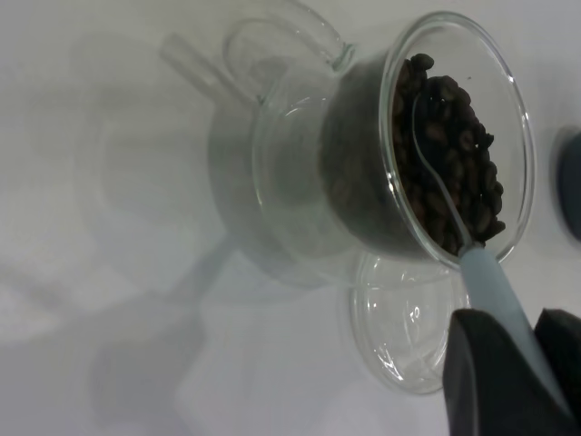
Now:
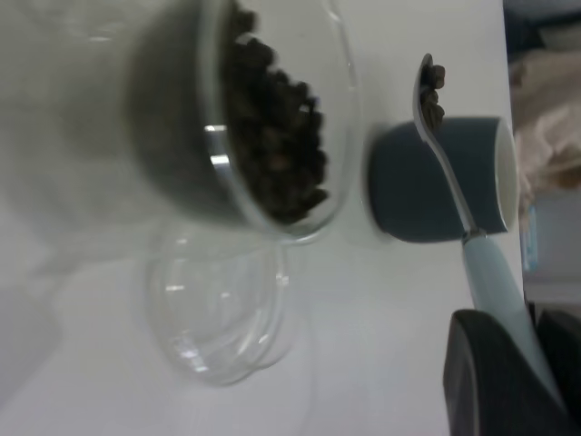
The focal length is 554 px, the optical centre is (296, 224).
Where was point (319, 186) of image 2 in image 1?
[495, 218]
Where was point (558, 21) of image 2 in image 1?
out of view
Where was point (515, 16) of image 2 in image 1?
out of view
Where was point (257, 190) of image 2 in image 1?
[433, 230]
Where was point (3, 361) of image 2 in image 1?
[245, 372]
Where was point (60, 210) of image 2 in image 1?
[277, 251]
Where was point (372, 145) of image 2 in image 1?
[560, 152]
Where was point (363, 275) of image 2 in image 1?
[560, 286]
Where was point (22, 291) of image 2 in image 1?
[255, 316]
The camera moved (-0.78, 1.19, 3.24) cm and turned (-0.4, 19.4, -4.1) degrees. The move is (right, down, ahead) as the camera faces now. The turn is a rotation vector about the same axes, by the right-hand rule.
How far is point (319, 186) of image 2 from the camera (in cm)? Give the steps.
In image 1: (495, 218)
Lens distortion: small
With the camera's turn undone = (495, 218) rotated by (0.4, -19.4, 4.1) degrees = (300, 221)
Shift in y = 221 − 186 = 35 px
Pixels from centre = 221 − 224 = -3 px
Depth = (focal length × move down − pixels from centre × move ahead) / shift = (554 × 1.19 − (-3) × 3.24) / 35 = (659.26 − (-9.72)) / 35 = 668.98 / 35 = 19.1 cm
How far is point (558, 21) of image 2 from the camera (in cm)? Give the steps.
In image 1: out of view, so can't triangulate
Depth ≈ 110.6 cm
